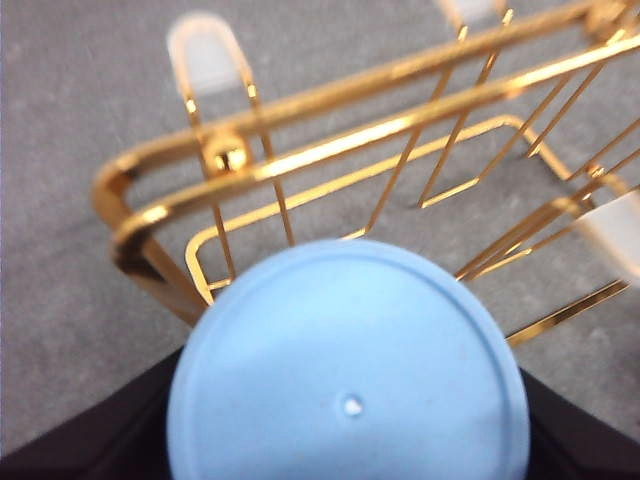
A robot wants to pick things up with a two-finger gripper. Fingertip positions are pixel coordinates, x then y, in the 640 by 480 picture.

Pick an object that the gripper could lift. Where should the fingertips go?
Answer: [[560, 194], [624, 135]]

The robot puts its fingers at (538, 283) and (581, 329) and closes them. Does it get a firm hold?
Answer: No

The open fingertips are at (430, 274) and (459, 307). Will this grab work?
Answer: No

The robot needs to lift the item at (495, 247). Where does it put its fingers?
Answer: [[493, 220], [533, 261]]

